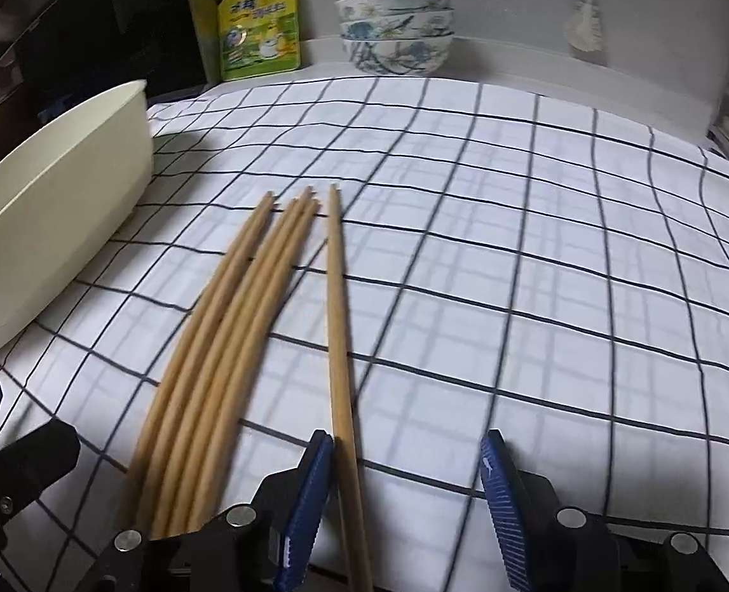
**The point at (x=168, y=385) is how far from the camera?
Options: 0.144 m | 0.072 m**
0.144 m

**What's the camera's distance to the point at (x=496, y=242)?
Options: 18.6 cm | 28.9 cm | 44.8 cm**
18.6 cm

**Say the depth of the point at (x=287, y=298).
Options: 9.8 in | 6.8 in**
6.8 in

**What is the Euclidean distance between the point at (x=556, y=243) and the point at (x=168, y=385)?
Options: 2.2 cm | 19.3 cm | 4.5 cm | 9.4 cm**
19.3 cm

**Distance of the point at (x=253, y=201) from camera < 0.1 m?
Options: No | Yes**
No

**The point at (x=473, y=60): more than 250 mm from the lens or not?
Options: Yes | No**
Yes

